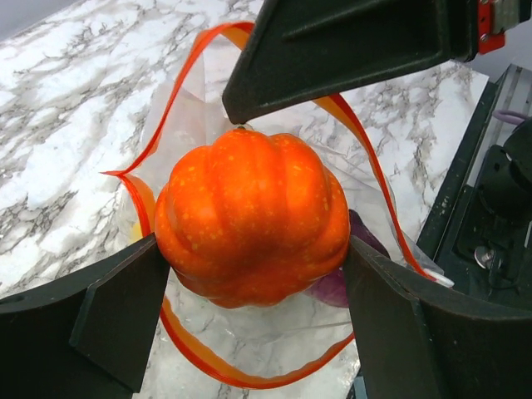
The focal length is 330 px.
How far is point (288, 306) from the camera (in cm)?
33.9
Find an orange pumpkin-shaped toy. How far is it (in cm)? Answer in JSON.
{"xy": [252, 214], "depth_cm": 10.5}
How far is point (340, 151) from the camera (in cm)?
45.0
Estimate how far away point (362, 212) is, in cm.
40.1
